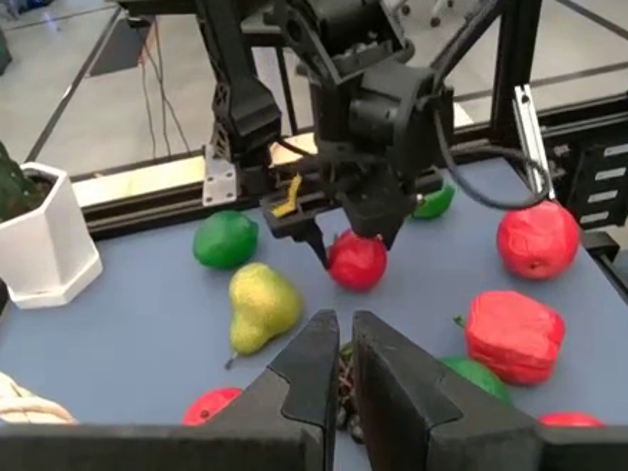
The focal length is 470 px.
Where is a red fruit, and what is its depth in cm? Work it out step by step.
Position in the image: (536, 230)
Edges: (529, 208), (549, 277)
Apparent size = sqrt((549 - 529)^2 + (277 - 208)^2) = 72 px
Physical size ≈ 7.5 cm
Depth = focal length * physical size / apparent size = 470 * 7.5 / 72 = 49.0 cm
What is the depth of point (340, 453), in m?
0.41
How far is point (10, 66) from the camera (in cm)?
424.8
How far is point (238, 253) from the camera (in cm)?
58.0
